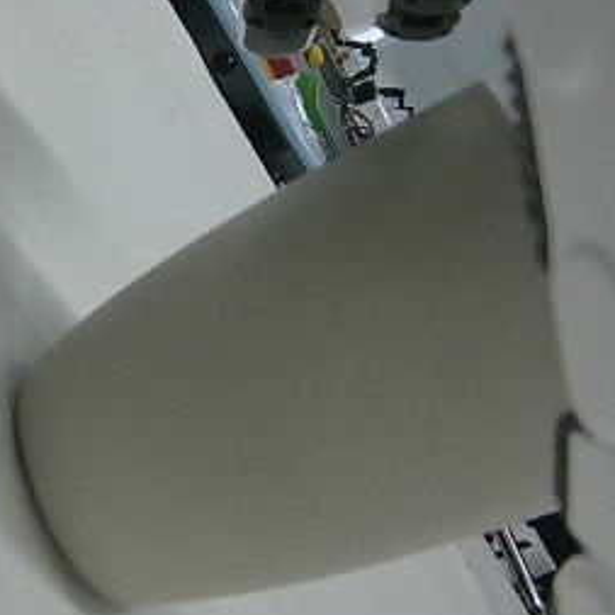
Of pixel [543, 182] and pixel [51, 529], pixel [543, 182] is higher.
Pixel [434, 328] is 8 centimetres above the work surface.
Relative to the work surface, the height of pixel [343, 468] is 6 centimetres.
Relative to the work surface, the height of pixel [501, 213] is 10 centimetres.
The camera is 9 centimetres above the work surface.
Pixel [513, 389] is 9 centimetres above the work surface.
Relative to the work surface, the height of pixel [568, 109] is 10 centimetres.
